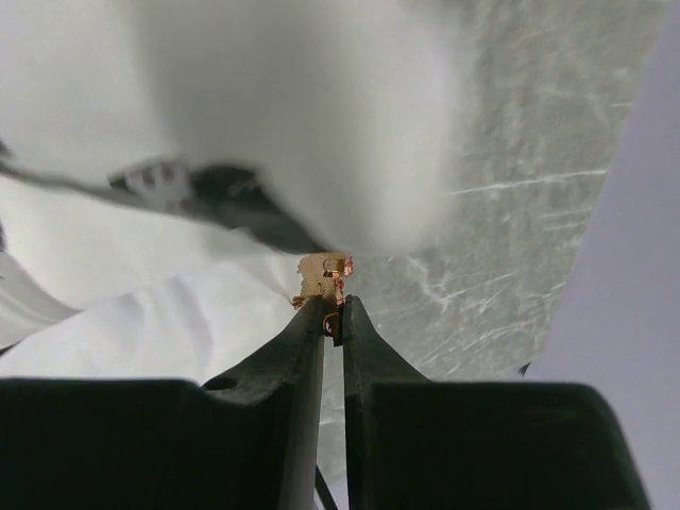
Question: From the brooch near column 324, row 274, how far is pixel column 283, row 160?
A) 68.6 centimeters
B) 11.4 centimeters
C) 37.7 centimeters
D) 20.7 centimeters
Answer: B

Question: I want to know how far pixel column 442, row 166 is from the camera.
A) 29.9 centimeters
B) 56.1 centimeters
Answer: A

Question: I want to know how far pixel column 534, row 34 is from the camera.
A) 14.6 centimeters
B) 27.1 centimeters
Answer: B

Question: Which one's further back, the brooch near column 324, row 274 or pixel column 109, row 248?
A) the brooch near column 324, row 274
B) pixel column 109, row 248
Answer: B

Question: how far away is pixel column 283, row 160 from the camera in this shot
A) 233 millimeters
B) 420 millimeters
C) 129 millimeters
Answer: A

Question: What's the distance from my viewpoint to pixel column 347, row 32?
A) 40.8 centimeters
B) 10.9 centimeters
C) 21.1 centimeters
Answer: C

